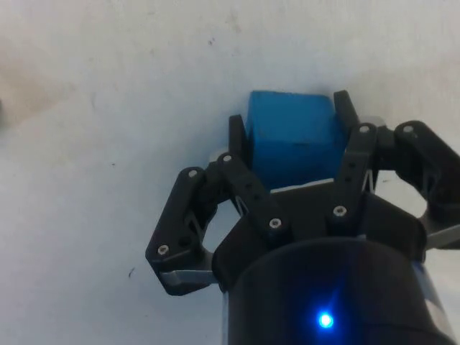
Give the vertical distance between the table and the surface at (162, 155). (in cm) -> It's 0.0 centimetres up.
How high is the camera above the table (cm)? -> It's 23.1 centimetres up.
